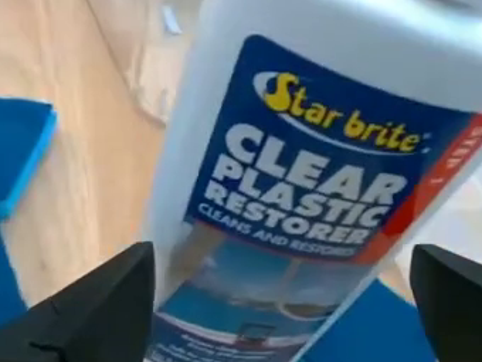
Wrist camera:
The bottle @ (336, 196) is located 0.8 in from the end effector's fingertips.
